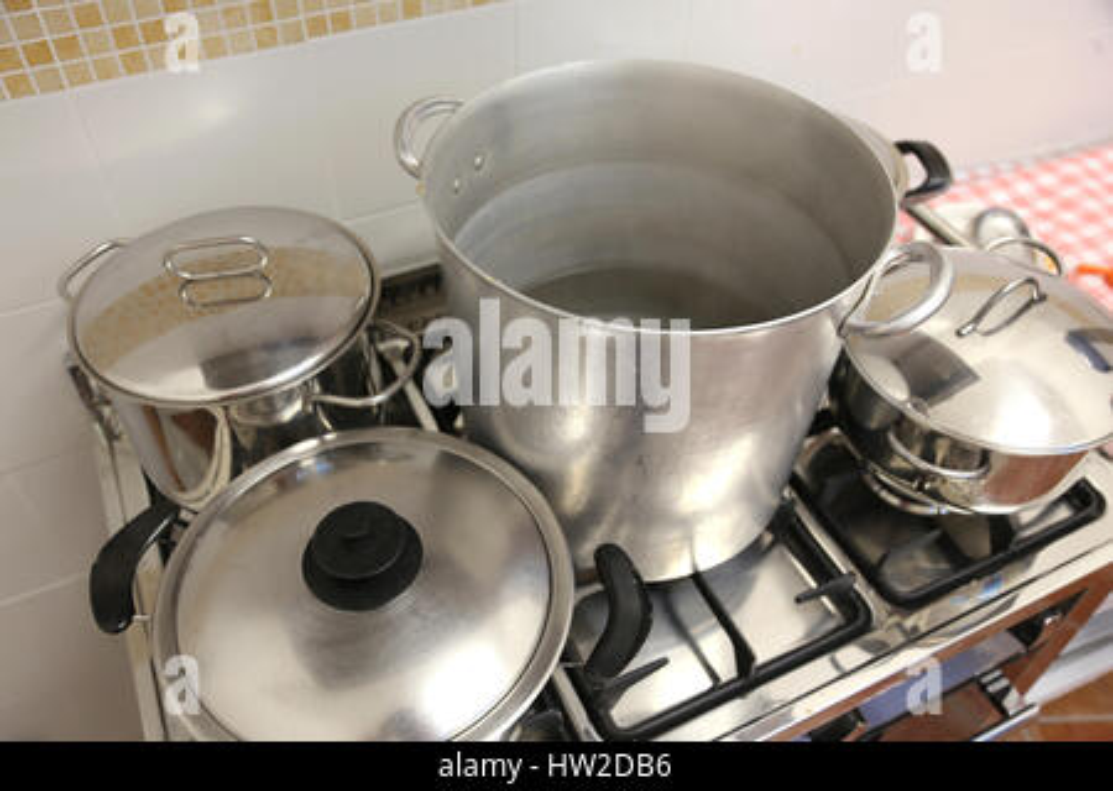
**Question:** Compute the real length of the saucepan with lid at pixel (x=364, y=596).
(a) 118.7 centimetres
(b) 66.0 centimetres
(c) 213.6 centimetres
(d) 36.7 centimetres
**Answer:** (d)

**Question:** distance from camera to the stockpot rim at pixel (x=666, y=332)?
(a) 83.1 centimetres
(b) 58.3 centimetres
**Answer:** (a)

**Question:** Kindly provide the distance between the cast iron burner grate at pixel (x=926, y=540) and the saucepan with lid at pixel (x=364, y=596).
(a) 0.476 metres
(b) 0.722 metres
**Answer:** (a)

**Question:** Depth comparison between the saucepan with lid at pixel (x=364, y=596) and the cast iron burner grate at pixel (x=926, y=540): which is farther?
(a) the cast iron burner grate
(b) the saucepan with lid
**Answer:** (a)

